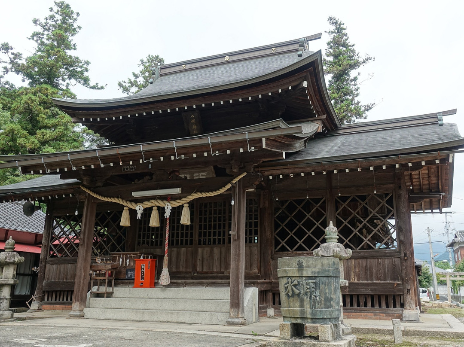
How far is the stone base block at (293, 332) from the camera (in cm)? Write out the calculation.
Edges: (279, 331), (304, 331)
True span ≈ 33.4 cm
Span in the image = 304 − 279 = 25 px
Focal length ≈ 380 px
Distance from the camera = focal length × true span / span in the image = 380 × 33.4 / 25 = 507.7 cm
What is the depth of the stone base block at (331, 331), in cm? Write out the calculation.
Edges: (318, 332), (341, 332)
True span ≈ 29.1 cm
Span in the image = 341 − 318 = 23 px
Distance from the camera = focal length × true span / span in the image = 380 × 29.1 / 23 = 480.8 cm
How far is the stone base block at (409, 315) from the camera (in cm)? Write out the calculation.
Edges: (401, 315), (419, 315)
True span ≈ 35.9 cm
Span in the image = 419 − 401 = 18 px
Distance from the camera = focal length × true span / span in the image = 380 × 35.9 / 18 = 757.9 cm
